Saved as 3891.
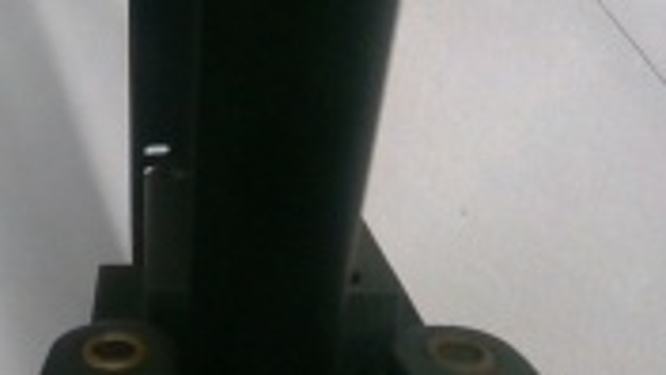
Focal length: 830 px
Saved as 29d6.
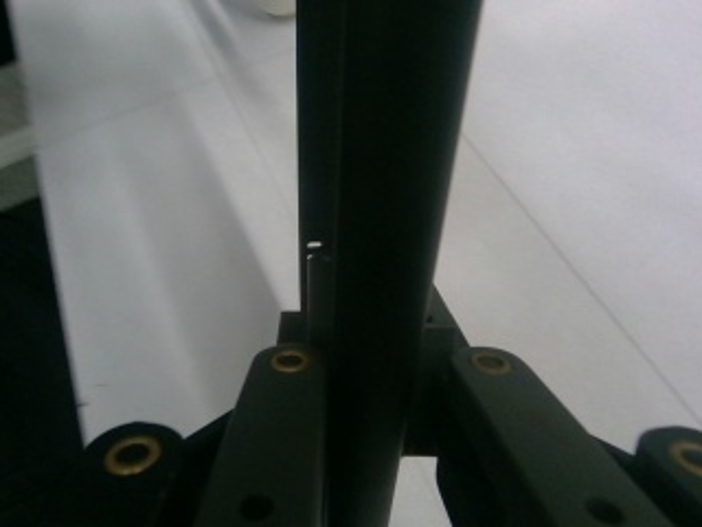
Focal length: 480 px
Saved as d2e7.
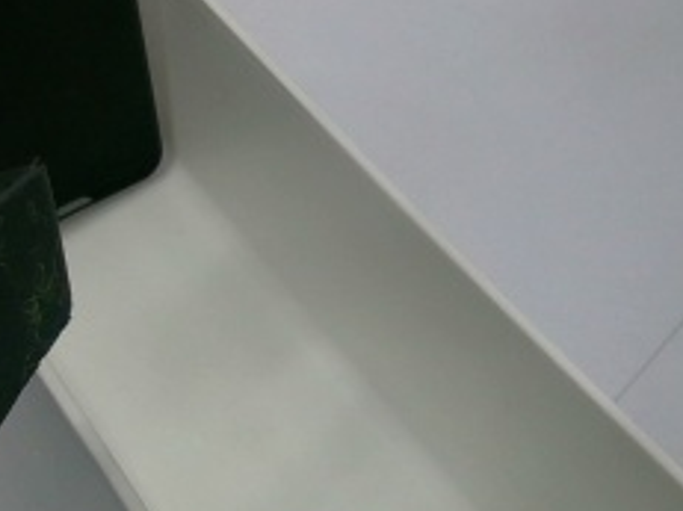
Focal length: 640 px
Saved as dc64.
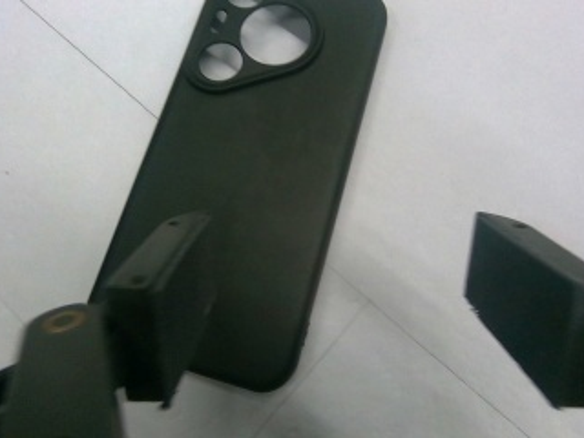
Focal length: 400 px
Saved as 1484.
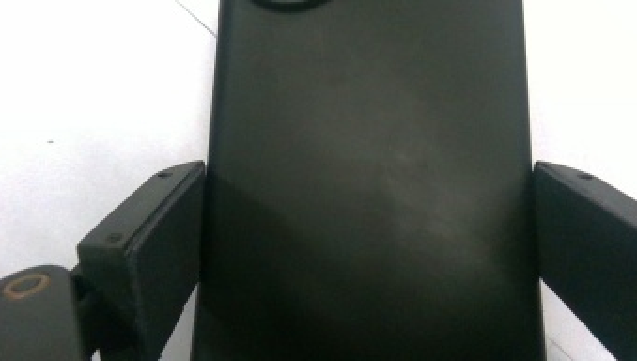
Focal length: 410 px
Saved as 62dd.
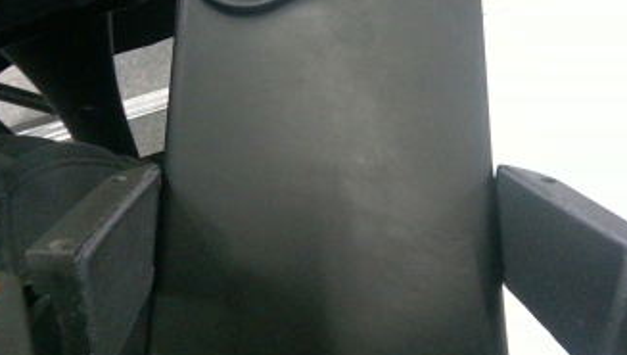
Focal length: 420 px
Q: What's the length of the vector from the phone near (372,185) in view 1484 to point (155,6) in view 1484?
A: Roughly 9.8 centimeters
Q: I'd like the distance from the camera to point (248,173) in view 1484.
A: Roughly 8.7 centimeters
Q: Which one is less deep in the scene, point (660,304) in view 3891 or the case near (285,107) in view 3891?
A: The case near (285,107) in view 3891
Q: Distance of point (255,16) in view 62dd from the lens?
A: Roughly 9.1 centimeters
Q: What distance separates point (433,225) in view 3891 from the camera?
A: Roughly 19.7 centimeters
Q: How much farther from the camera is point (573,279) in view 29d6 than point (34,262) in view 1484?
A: 7.7 centimeters
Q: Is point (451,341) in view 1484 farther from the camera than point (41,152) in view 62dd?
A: Nope
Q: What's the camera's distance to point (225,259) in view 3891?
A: Roughly 6.2 centimeters
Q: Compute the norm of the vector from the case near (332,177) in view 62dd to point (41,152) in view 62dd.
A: Roughly 21.7 centimeters
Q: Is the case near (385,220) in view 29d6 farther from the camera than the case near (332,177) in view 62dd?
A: Nope
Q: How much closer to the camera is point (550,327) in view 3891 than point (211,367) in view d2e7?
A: 4.2 centimeters
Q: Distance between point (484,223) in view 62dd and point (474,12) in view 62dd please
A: Roughly 4.8 centimeters
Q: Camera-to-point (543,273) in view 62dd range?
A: Roughly 7.6 centimeters
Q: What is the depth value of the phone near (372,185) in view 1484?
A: Roughly 8.4 centimeters
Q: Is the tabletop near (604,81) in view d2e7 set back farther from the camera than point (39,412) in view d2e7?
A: Yep
